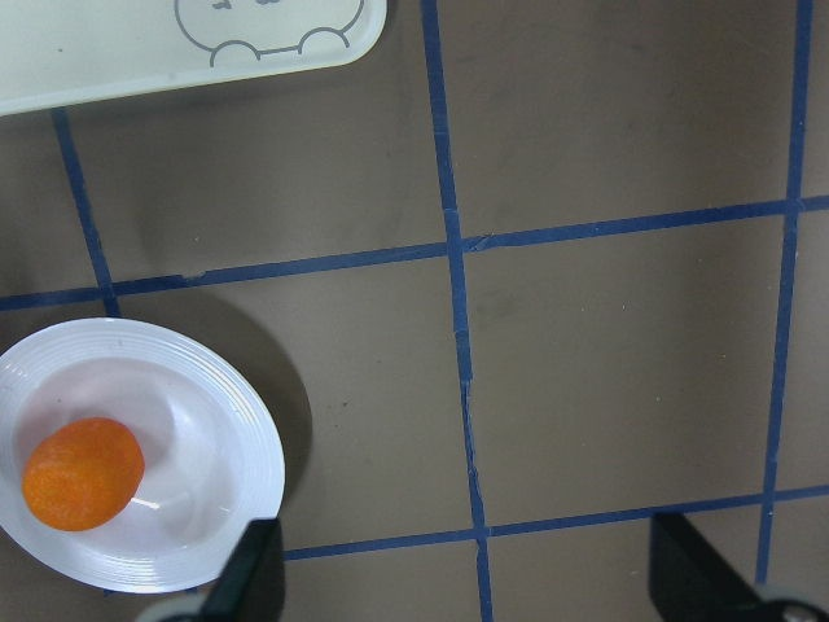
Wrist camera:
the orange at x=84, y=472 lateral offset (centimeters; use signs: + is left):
+23.1
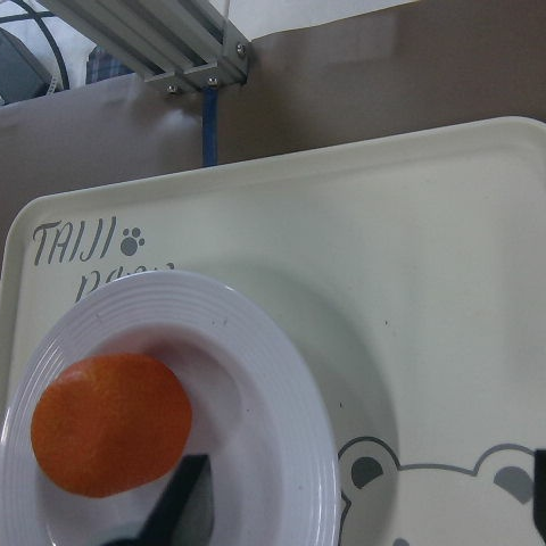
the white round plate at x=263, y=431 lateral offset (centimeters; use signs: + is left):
+4.8
